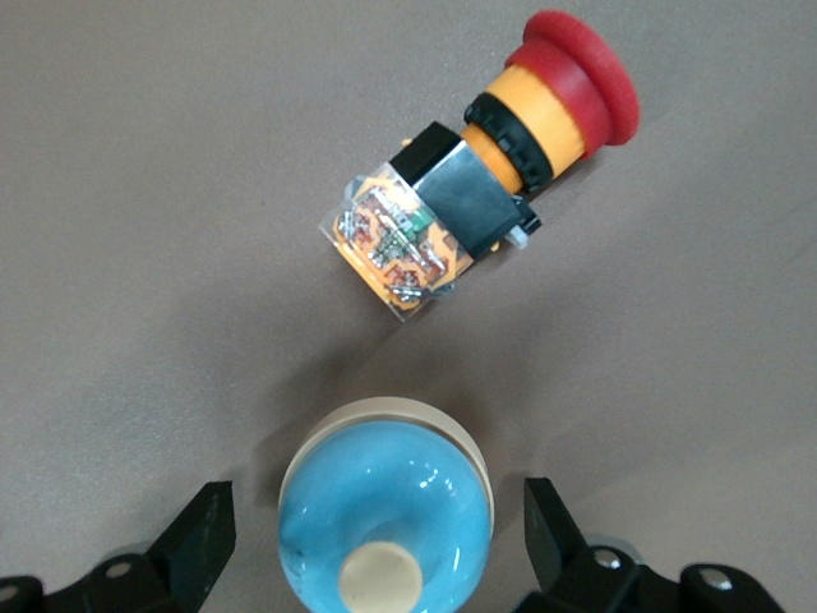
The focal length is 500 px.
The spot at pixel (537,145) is 2.8 cm above the table.
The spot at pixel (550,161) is 2.6 cm above the table.
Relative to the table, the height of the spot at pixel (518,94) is 2.9 cm.
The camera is 14.8 cm above the table.
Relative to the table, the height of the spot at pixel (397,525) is 3.3 cm.
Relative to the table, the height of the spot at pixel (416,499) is 2.9 cm.
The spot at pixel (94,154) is 0.0 cm above the table.
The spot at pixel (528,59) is 2.7 cm above the table.
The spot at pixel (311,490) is 2.5 cm above the table.
